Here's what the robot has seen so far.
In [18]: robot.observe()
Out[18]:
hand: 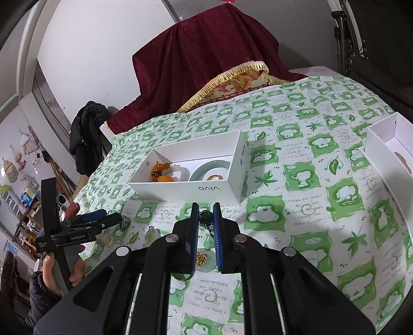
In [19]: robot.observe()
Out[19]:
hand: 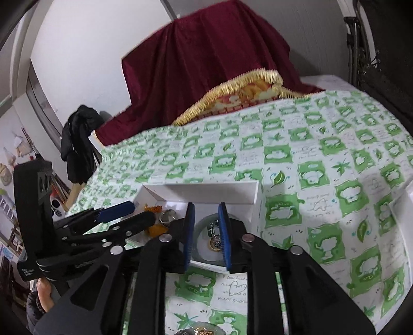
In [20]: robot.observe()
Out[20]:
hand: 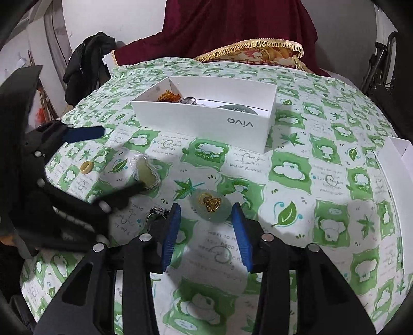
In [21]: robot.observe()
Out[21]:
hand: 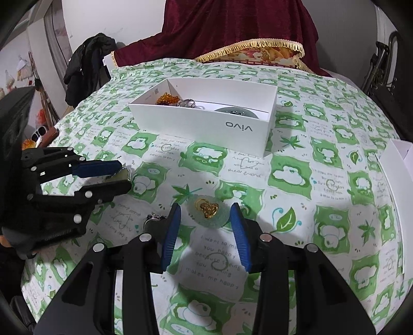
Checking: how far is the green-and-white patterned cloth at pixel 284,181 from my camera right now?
Its depth is about 13.6 cm.

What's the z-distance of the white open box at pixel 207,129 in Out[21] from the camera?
Approximately 16.5 cm.

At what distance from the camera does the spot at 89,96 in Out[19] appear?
Its depth is about 86.1 cm.

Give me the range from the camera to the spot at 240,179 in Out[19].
The camera is 22.6 cm from the spot at 240,179 in Out[19].

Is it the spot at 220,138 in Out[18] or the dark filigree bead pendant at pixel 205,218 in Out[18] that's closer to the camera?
That would be the dark filigree bead pendant at pixel 205,218 in Out[18].

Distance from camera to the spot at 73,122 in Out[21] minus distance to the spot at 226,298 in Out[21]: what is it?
Roughly 23.6 cm.

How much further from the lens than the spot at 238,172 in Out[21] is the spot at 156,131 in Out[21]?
The spot at 156,131 in Out[21] is farther by 6.0 cm.

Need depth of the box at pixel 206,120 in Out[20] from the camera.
I'd say 16.4 cm.

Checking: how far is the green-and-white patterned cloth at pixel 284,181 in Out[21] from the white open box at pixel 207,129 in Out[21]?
Best guess: 9.5 cm.

